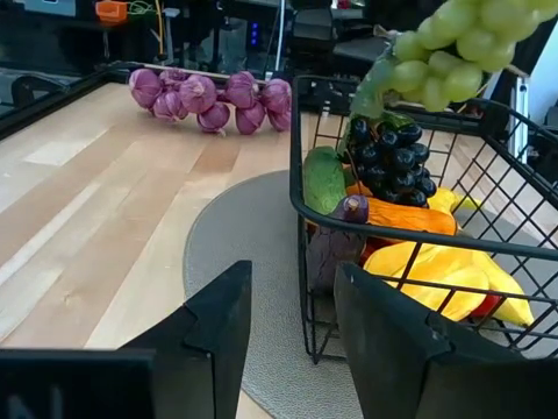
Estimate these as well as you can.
Operator: Does the gap between the lens and the spot at pixel (x=83, y=40) exceed 110 cm? (Y/N)
Robot: Y
Operator: Roughly how much farther back than the spot at pixel (x=114, y=390) is the spot at pixel (x=408, y=395)? Tell me briefly.
Robot: 3.1 cm, approximately.
Operator: Compare the depth of the spot at pixel (x=493, y=288) and the spot at pixel (x=192, y=40); which is closer to the camera? Answer in a sentence.
Robot: It looks like the spot at pixel (x=493, y=288) is nearer.
Operator: Give the depth of the spot at pixel (x=377, y=384) relative to the camera. Tell me briefly.
Robot: About 7.7 cm from the camera.
Operator: Determine whether the spot at pixel (x=191, y=274) is positioned at a distance of less than 60 cm from the camera. (Y/N)
Robot: Y
Operator: How distant is the spot at pixel (x=192, y=40) from the spot at pixel (x=408, y=395)? Answer in a sentence.
Robot: It's about 243.9 cm.
